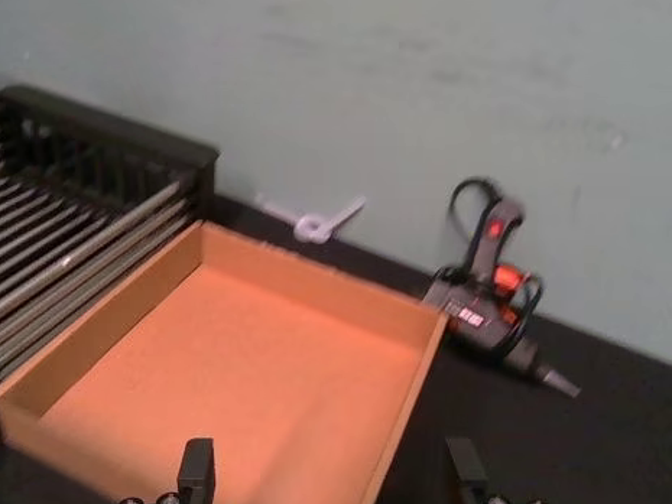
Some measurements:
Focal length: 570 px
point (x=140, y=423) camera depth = 32.4 centimeters
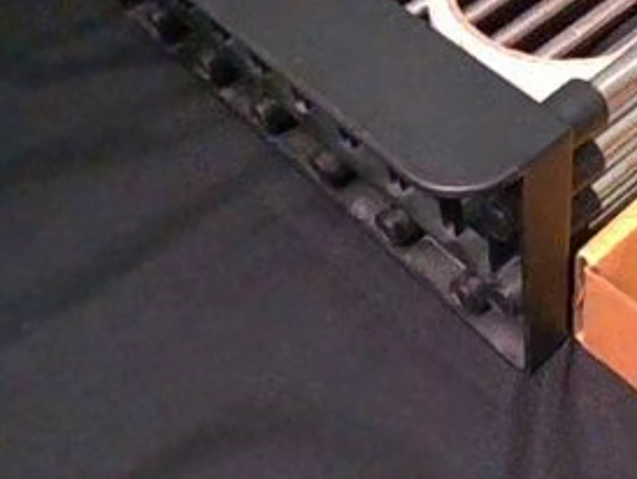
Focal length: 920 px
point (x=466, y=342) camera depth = 24.3 centimeters
